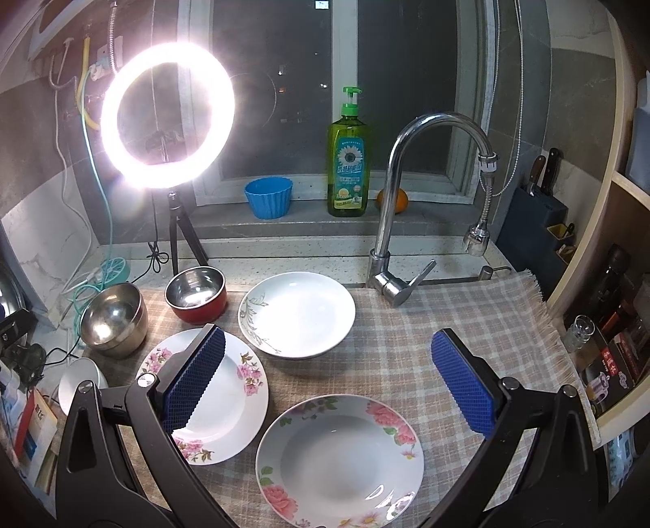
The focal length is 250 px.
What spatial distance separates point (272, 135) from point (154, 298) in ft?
1.498

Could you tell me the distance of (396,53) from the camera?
1.419ft

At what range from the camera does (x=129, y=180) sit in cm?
33.6

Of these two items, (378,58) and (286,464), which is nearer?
(286,464)

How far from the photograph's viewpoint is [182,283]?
39.4cm

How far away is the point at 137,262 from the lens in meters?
0.557

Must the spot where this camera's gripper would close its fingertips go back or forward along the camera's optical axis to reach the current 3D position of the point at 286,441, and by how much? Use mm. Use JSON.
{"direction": "forward", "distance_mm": 92}

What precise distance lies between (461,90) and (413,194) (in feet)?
1.111

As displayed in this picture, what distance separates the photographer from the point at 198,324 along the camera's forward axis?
0.366 metres

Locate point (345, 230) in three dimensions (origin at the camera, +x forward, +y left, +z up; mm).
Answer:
(553, -43, 59)

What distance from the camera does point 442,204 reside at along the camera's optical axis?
627 millimetres

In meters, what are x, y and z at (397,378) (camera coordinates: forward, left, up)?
(0.306, -0.097, -0.168)

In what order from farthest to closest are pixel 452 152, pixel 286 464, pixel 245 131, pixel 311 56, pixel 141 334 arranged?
pixel 452 152 > pixel 245 131 > pixel 311 56 > pixel 141 334 > pixel 286 464

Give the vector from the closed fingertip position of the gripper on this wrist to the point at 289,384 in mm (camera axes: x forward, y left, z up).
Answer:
(169, 50, -133)

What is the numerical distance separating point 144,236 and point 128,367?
38.9cm

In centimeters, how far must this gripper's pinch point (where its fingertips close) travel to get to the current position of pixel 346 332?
22.0

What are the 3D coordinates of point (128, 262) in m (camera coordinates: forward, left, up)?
(0.553, 0.569, -0.016)

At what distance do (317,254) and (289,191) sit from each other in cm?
15.7

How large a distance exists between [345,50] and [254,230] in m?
0.466

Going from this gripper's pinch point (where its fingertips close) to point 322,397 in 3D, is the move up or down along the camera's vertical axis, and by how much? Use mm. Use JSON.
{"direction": "down", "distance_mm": 127}

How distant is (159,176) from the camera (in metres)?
0.356

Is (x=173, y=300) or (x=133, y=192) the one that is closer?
(x=173, y=300)

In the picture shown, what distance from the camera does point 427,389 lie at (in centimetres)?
28.8

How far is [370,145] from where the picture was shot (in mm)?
472

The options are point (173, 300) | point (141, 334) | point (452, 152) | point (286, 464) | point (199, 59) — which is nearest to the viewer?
point (286, 464)

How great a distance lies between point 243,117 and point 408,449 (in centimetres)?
69.4

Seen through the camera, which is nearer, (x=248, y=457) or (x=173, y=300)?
(x=248, y=457)
